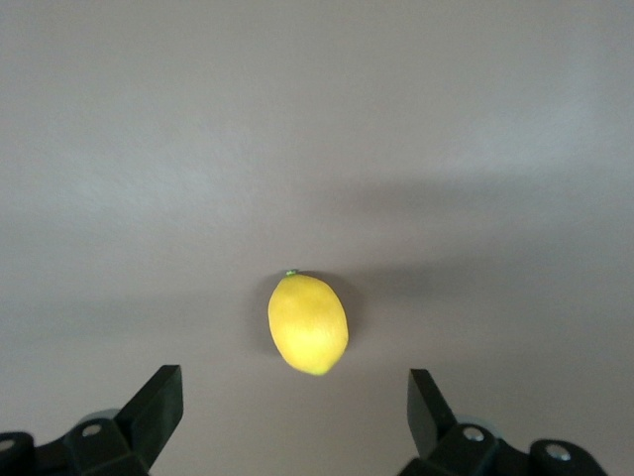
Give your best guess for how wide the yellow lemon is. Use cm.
Somewhere near 7.2 centimetres.

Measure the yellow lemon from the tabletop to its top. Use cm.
Its top is 4.4 centimetres up.

